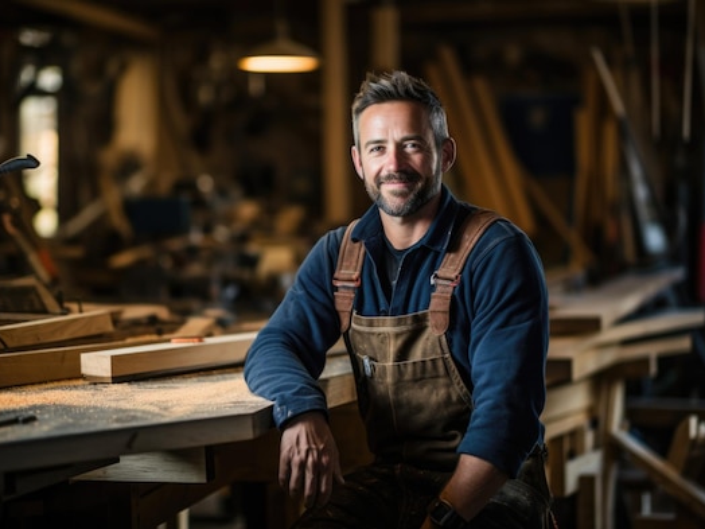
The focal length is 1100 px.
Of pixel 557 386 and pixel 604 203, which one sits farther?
pixel 604 203

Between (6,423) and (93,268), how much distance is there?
5.13m

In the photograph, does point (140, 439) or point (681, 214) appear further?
point (681, 214)

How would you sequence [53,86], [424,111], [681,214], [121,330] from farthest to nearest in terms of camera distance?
[53,86], [681,214], [121,330], [424,111]

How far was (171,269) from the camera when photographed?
681 centimetres

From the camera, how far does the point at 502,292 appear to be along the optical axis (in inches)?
100

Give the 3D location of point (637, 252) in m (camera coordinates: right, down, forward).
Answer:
(2.00, -0.08, 7.72)

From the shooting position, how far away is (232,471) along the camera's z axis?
10.6ft

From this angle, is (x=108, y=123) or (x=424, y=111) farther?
(x=108, y=123)

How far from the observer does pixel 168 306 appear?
15.4 feet

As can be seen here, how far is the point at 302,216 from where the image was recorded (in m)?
11.1

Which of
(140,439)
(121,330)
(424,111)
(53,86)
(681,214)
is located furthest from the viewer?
(53,86)

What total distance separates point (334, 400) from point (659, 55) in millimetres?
8999

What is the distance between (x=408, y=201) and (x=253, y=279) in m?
4.23

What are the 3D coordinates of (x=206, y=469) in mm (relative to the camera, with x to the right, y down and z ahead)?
(-331, 464, 2488)

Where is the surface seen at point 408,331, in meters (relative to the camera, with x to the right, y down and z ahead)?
(0.14, 0.16, 2.68)

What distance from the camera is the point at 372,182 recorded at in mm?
2764

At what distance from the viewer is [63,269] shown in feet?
22.9

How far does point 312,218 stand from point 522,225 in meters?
3.99

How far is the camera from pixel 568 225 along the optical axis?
403 inches

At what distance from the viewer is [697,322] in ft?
16.5

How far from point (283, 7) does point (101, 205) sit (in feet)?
8.75

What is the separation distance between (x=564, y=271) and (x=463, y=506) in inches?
190
